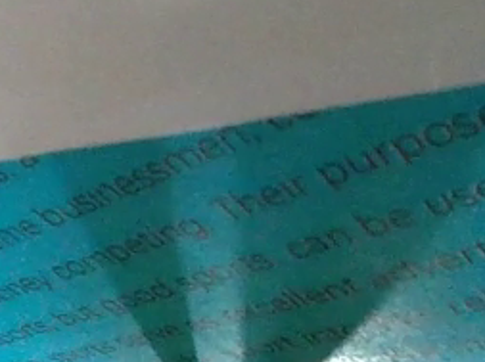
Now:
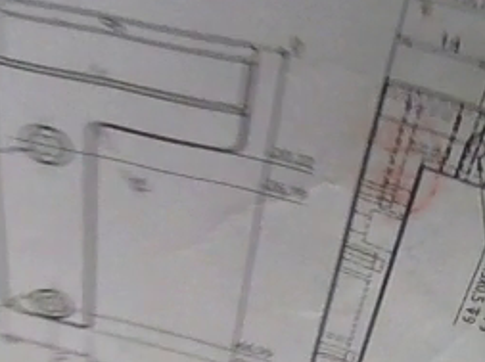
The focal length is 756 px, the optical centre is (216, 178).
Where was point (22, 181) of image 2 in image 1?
out of view
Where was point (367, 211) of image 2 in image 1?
out of view
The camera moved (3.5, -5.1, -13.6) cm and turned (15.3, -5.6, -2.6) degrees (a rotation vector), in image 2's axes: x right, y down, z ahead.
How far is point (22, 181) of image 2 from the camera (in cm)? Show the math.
Same point in image 1: out of view, so can't triangulate
Depth by eye ~ 14.3 cm
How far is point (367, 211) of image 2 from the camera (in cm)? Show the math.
Same point in image 1: out of view, so can't triangulate
Depth by eye ~ 12.6 cm
